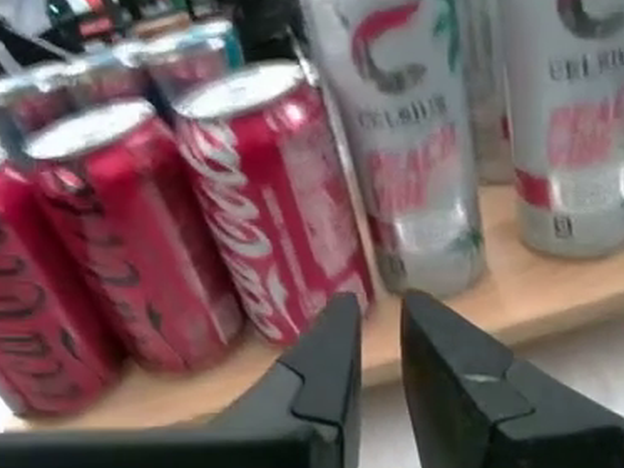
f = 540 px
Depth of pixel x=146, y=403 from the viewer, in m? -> It's 0.261 m away.
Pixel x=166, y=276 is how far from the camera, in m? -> Around 0.239 m.
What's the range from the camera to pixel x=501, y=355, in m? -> Approximately 0.076 m.
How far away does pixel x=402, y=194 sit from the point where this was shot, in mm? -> It's 240 mm away.
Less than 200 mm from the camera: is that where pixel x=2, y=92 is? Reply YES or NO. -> NO
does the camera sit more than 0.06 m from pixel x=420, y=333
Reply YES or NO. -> YES
